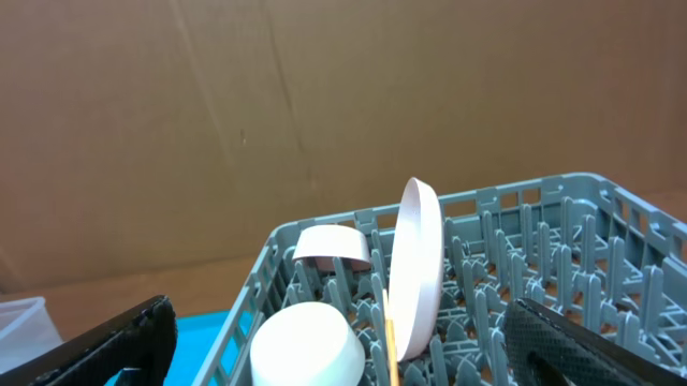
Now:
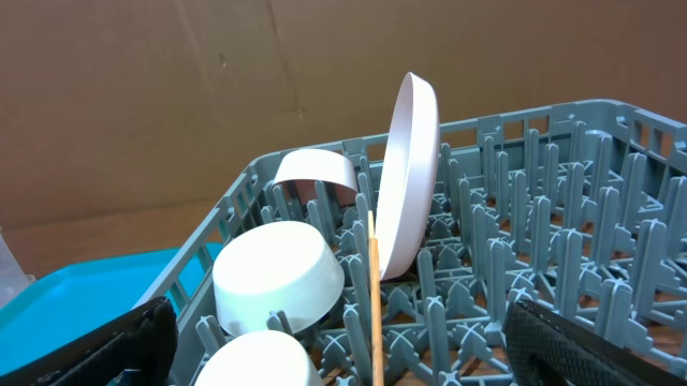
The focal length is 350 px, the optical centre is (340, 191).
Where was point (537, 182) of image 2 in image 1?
[533, 249]
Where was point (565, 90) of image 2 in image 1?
[554, 157]
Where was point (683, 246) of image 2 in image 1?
[663, 320]
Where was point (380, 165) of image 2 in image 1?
[390, 233]
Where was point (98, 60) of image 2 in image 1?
[129, 138]
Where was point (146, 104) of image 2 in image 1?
[172, 175]
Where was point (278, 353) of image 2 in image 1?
out of view
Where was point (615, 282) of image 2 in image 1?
hidden
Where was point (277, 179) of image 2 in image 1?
[297, 254]
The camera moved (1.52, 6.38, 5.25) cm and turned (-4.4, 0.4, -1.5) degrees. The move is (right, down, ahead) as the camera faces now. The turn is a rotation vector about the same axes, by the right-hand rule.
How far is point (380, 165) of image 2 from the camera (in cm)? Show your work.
In image 1: (390, 233)
Lens distortion: small
Corrected for the turn = (390, 233) rotated by (4.4, -0.4, 1.5) degrees = (386, 207)
Shift in y = 207 − 165 = 42 px
Pixels from centre = 207 − 191 = 16 px
Depth = (focal length × move down − pixels from centre × move ahead) / shift = (350 × 6.38 − 16 × 5.25) / 42 = (2233 − 84) / 42 = 2149 / 42 = 51.2 cm
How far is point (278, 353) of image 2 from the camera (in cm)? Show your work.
In image 1: out of view, so can't triangulate
Estimated depth ≈ 16.9 cm
